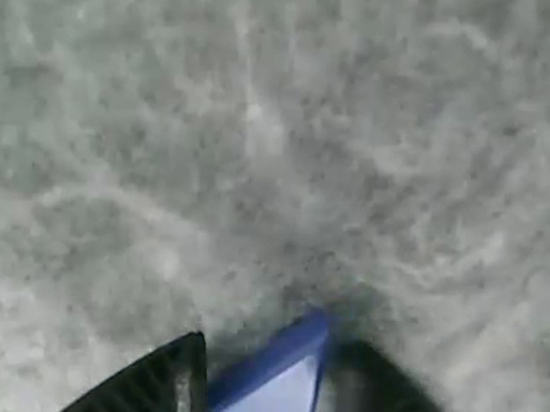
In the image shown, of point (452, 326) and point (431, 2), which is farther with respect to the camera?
point (452, 326)

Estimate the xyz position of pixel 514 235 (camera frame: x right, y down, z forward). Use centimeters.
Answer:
(3.8, 0.5, 10.9)

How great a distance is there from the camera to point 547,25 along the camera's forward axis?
3.74 inches

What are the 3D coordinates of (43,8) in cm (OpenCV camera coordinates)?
(-3.3, -2.8, 9.3)

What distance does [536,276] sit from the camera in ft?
0.367

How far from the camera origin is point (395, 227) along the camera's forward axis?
0.108 m

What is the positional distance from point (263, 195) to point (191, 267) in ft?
0.059

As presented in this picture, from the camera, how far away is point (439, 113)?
0.100 m

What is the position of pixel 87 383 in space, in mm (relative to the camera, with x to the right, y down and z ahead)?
(-35, 33, 122)

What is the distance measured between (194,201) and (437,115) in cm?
3.9

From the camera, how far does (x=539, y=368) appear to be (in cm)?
12.0

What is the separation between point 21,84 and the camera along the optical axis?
98 millimetres

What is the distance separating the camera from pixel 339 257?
0.111m

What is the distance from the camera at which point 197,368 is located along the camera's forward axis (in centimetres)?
11.2

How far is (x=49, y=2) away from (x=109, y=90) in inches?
0.56

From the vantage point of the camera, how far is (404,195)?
0.347 ft

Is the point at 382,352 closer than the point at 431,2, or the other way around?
the point at 431,2

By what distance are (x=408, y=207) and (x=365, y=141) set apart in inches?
0.52
